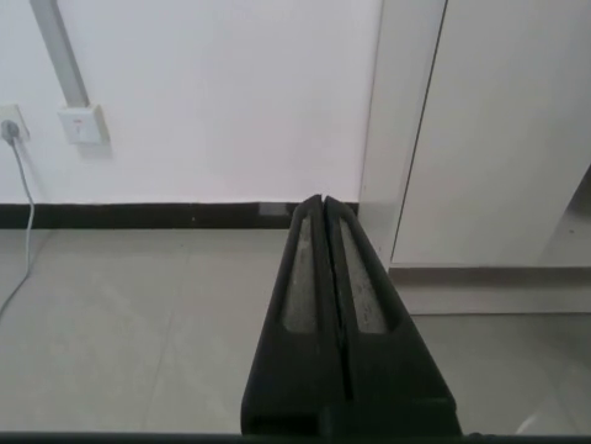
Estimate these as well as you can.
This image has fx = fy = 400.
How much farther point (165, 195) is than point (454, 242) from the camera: 10.1 inches.
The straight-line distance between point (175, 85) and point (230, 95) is 4.3 inches.
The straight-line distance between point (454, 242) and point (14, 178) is 37.3 inches.
